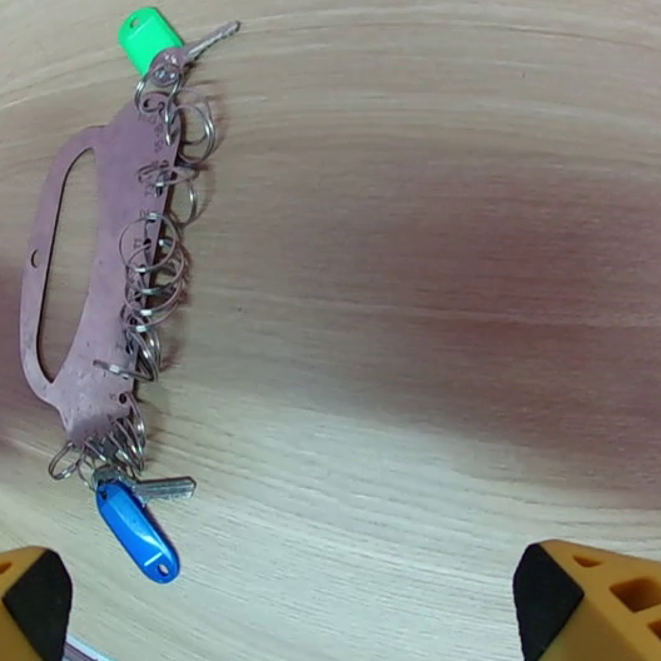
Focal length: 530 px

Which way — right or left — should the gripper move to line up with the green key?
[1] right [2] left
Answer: [2]
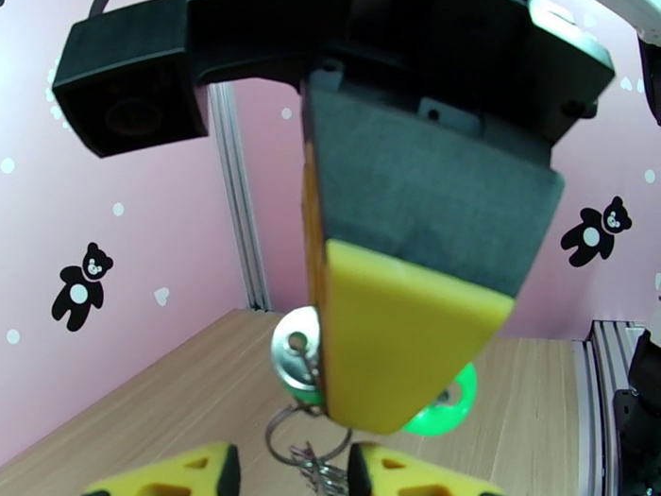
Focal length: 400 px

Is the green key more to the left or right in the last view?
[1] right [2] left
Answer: [1]
